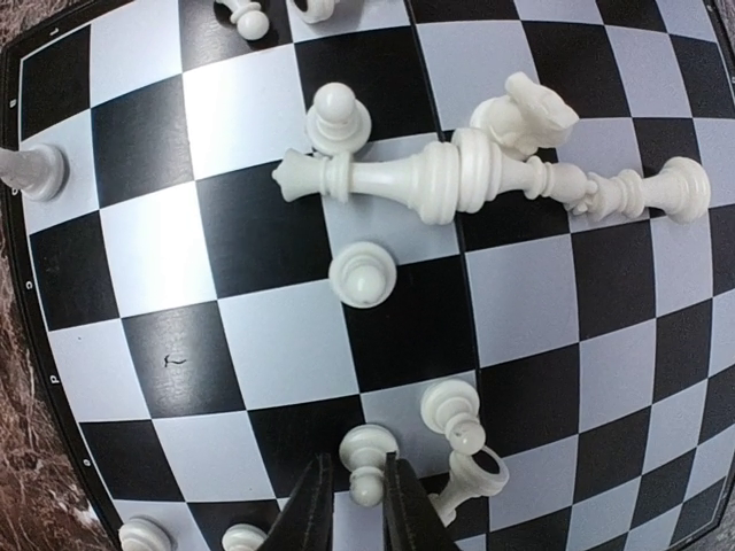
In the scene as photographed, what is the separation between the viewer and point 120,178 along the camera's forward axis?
0.093 meters

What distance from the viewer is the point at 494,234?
0.317ft

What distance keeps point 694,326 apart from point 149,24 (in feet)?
0.658

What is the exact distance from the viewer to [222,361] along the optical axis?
3.92 inches

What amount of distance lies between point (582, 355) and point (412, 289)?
5.6cm

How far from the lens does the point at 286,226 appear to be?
9.6 cm

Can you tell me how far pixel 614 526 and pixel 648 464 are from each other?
0.030 m

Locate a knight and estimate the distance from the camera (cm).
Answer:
[523, 115], 7.2 cm

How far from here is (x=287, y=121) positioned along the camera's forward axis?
3.66 inches

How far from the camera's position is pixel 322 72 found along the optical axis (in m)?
0.091

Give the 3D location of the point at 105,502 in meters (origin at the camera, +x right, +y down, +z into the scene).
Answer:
(-0.091, 0.082, 0.106)

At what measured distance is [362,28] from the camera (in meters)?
0.090

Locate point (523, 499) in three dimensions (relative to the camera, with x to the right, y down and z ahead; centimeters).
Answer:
(5.5, 7.3, 10.7)

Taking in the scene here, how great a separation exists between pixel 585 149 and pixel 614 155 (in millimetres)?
11

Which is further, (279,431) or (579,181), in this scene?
(279,431)

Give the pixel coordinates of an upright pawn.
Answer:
(454, 411)

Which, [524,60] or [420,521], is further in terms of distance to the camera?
[524,60]

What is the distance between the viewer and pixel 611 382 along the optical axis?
103 mm
